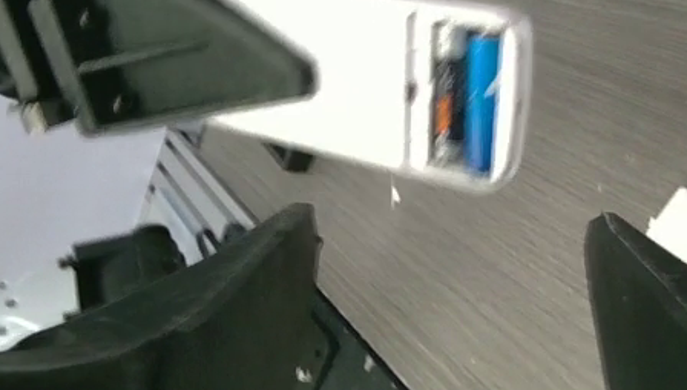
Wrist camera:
### depth from camera for pixel (203, 175)
Reply in plain English.
About 722 mm from the camera.

### How far away does pixel (436, 17) sit from the point where this was shot? Reply in plain English.
179 mm from the camera.

### How far from the camera would you say pixel (155, 157) is? Reply in plain English.
I'd estimate 823 mm.

### Can you see whether pixel (152, 168) or pixel (683, 134) is farther from the camera? Reply in plain English.
It would be pixel (152, 168).

### Quick one: depth of pixel (367, 56)? Reply in plain English.
Maybe 195 mm.

### Guess how far pixel (489, 126) is from the lens. Reply in plain English.
Depth: 185 mm.

